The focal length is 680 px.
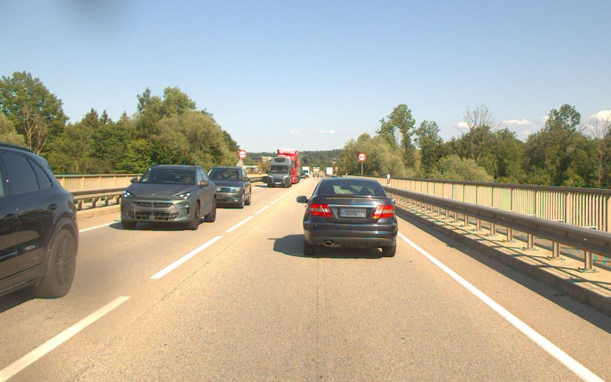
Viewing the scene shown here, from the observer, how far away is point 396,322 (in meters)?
7.10

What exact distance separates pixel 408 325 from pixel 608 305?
248 cm

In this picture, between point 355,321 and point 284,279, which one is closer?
point 355,321

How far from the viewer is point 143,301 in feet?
26.8

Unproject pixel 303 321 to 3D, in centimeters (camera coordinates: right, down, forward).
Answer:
(-2, 129, 711)

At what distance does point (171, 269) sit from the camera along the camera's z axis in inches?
420

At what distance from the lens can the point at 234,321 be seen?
7.04 meters

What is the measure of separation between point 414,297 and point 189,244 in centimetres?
681

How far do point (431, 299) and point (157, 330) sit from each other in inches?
137

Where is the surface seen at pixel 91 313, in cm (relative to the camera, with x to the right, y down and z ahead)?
(-224, 122, 728)

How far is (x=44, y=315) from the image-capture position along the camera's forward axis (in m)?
7.37

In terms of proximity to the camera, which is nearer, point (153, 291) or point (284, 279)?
point (153, 291)

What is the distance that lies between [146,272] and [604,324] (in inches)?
255

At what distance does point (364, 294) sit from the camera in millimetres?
8704

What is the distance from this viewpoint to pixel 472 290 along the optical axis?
9.05 metres

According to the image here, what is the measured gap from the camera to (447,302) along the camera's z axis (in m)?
8.19

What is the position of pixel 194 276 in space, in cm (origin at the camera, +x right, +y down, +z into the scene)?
(-164, 119, 1012)

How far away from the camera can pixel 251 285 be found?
9427 millimetres

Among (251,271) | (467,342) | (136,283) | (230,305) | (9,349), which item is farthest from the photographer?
(251,271)

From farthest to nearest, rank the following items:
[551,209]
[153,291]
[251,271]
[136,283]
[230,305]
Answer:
[551,209] > [251,271] > [136,283] > [153,291] > [230,305]

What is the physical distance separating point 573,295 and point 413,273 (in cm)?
273

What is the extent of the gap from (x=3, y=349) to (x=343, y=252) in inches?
253
